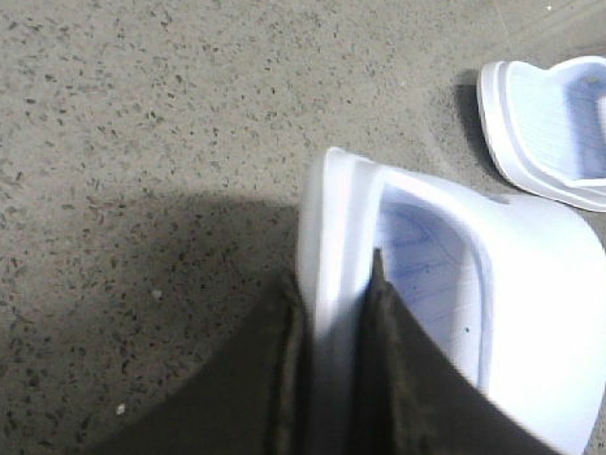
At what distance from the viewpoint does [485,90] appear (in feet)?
1.189

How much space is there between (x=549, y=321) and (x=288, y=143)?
13.6cm

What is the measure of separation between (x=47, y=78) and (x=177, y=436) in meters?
0.162

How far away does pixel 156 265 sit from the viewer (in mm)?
207

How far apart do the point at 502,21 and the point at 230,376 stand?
17.57 inches

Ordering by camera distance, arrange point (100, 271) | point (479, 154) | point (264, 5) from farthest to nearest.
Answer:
point (479, 154) → point (264, 5) → point (100, 271)

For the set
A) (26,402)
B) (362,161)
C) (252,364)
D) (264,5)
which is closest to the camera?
(252,364)

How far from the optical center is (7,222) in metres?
0.180

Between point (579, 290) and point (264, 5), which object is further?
point (264, 5)

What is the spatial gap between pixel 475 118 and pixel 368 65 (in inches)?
3.78

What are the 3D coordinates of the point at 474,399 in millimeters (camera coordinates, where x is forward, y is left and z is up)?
(80, -21, -21)

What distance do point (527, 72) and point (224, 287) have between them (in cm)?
26.8

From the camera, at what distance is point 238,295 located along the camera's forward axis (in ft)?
0.736

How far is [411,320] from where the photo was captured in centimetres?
10.4

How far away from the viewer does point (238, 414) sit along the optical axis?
0.243 feet

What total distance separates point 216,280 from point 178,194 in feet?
0.105

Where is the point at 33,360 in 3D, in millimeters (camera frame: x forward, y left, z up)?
(174, 70, -34)

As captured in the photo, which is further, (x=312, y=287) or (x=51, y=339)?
(x=51, y=339)

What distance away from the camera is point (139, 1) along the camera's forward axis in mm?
235

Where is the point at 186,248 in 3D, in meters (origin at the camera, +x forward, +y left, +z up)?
(0.216, 0.039, -0.007)

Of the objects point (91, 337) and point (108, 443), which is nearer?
point (108, 443)

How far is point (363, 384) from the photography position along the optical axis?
10.8 centimetres

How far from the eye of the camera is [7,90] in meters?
0.191
